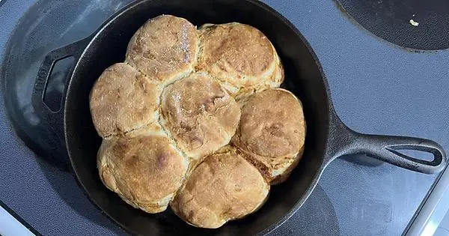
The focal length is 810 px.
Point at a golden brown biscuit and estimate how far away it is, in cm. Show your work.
Location: (221, 191)
Edges: (174, 211), (260, 173)
Size in pixels = √((260 - 174)² + (211 - 173)²) = 94 px
Physical size ≈ 9.3 cm
Depth = focal length × physical size / size in pixels = 810 × 9.3 / 94 = 80.1 cm
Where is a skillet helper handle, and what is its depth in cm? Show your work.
Location: (44, 79)
Edges: (44, 120), (66, 45)
Size in pixels = √((66 - 44)² + (120 - 45)²) = 78 px
Physical size ≈ 8.4 cm
Depth = focal length × physical size / size in pixels = 810 × 8.4 / 78 = 87.2 cm
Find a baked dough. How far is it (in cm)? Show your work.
Location: (196, 121)
Edges: (91, 90), (301, 153)
Size in pixels = √((301 - 91)² + (153 - 90)²) = 219 px
Physical size ≈ 21.7 cm
Depth = focal length × physical size / size in pixels = 810 × 21.7 / 219 = 80.3 cm
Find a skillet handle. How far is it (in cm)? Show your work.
Location: (383, 147)
Edges: (329, 136), (446, 162)
Size in pixels = √((446 - 329)² + (162 - 136)²) = 120 px
Physical size ≈ 11.8 cm
Depth = focal length × physical size / size in pixels = 810 × 11.8 / 120 = 79.7 cm
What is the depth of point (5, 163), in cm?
88.4
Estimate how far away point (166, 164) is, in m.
0.792
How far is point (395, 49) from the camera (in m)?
0.916
